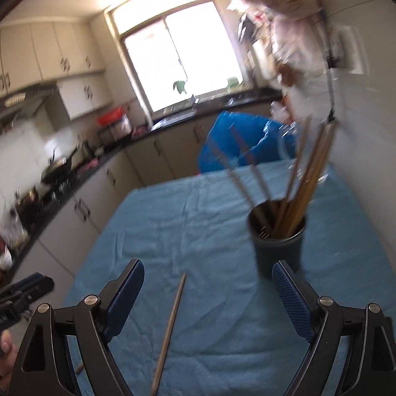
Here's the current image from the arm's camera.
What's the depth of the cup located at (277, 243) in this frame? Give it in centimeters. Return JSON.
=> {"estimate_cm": 19.9}
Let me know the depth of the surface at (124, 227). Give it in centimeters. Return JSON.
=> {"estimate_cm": 51.5}
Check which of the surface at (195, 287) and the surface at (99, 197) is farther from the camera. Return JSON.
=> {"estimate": "surface at (99, 197)"}
